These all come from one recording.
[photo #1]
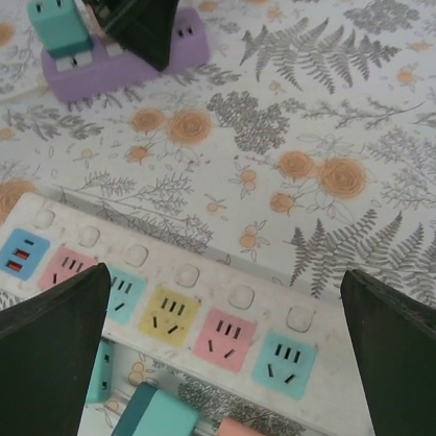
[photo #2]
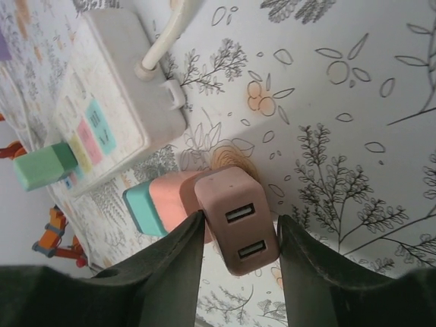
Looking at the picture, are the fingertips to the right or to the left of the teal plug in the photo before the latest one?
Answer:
Right.
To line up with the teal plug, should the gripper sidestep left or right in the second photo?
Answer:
Left.
